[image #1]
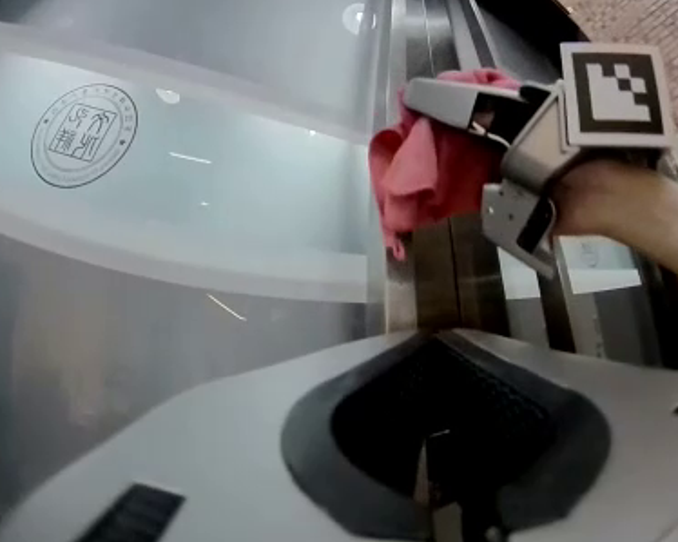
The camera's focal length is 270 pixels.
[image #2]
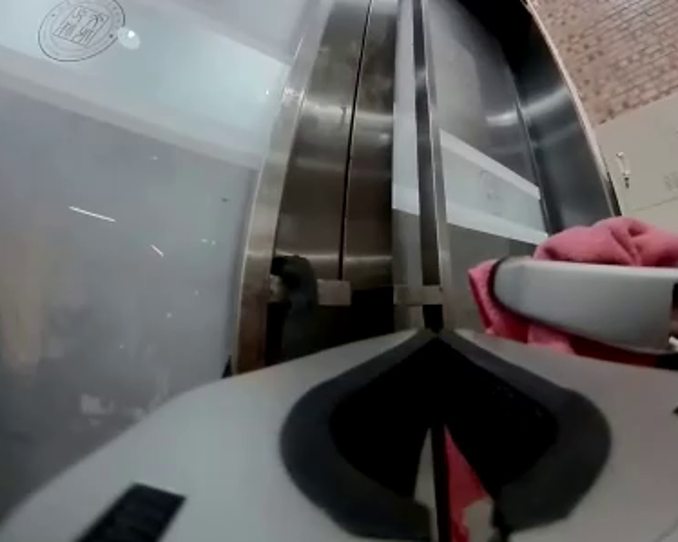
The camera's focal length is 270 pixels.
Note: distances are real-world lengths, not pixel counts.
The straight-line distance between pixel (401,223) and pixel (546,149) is 90.7cm.
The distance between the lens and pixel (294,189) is 35.8cm.
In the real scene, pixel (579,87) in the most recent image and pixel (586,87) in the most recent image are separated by 5.3cm, point to point.
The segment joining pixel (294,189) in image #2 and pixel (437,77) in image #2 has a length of 57.8cm.
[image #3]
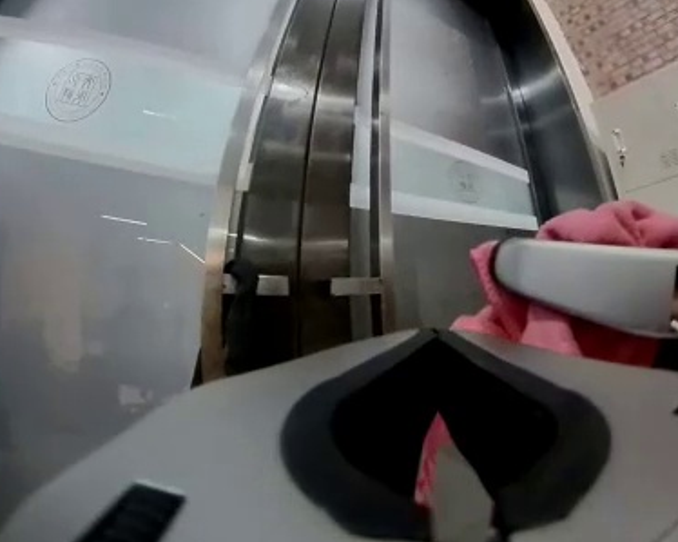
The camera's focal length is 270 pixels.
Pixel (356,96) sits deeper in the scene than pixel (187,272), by 10.6cm.
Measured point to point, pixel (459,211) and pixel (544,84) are 77.9cm apart.
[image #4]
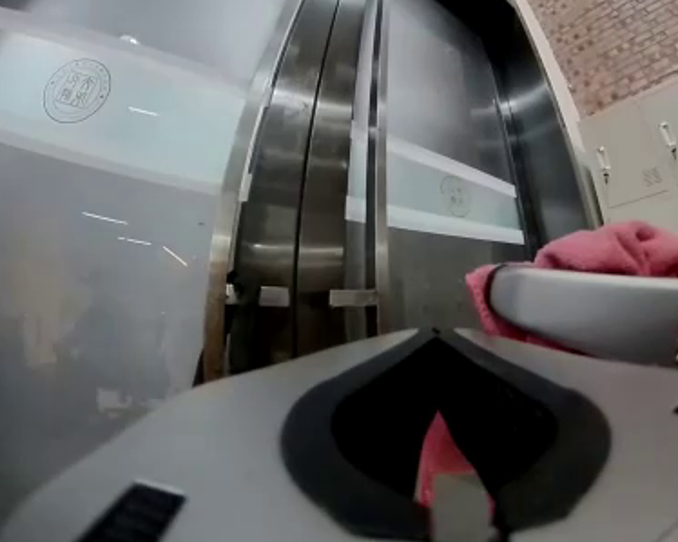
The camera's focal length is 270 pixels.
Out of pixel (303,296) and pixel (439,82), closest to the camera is pixel (303,296).
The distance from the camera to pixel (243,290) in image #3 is 35.2cm.
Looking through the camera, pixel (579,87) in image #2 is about 101.7cm away.
